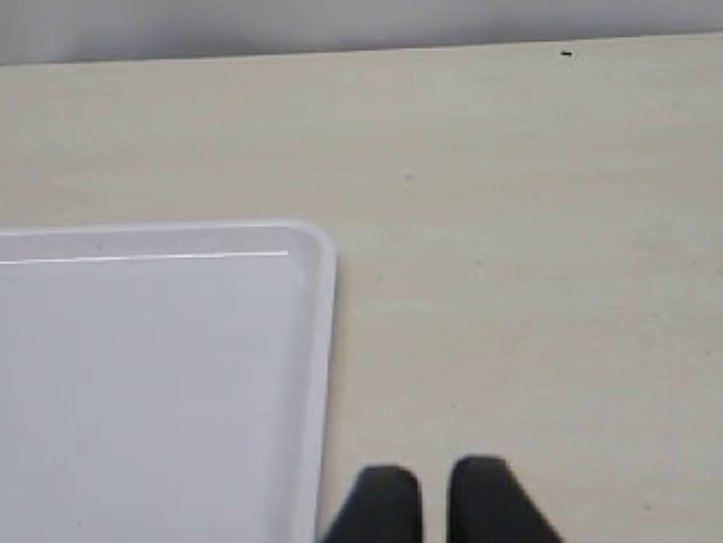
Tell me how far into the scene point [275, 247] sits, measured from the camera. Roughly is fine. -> 506 millimeters
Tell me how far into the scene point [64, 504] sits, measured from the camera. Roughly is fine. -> 379 millimeters
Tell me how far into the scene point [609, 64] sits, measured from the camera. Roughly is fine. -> 660 millimeters
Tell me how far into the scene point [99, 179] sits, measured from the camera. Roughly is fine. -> 577 millimeters
